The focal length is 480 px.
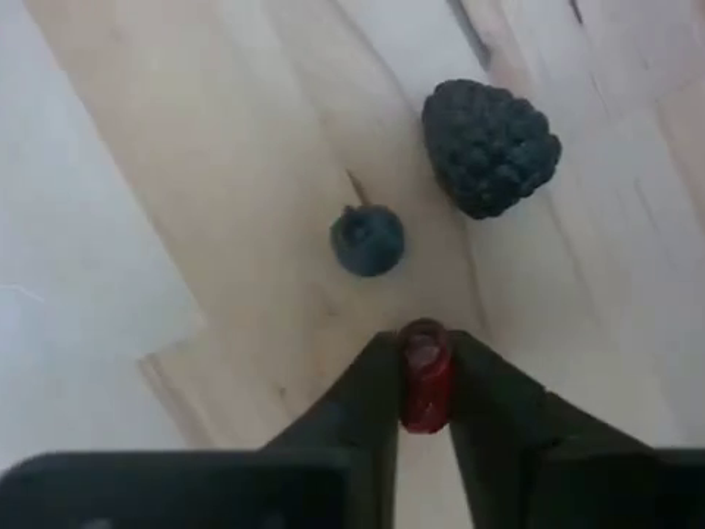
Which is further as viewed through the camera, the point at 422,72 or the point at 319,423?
the point at 422,72

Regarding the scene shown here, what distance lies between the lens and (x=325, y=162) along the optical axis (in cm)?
9.6

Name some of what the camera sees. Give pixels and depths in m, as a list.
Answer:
- tiny red berry [426, 372]: 0.090 m

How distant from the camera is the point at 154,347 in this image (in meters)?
0.107

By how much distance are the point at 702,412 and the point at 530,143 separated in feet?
0.245

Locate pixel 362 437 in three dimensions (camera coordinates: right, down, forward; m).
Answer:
(0.001, 0.022, 0.061)

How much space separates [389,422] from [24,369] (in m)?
0.088

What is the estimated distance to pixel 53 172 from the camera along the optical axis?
100 millimetres

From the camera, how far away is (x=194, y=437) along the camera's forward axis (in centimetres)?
11.0

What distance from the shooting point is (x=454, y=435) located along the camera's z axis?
9.2cm

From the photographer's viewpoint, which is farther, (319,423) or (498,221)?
(498,221)

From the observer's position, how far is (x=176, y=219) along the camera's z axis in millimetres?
101

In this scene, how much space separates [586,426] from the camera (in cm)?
6.2

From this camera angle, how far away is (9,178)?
0.101 m

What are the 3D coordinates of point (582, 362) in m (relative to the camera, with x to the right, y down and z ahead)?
(0.050, 0.021, 0.101)

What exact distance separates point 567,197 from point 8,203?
116mm

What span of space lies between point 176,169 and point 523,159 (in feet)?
0.221
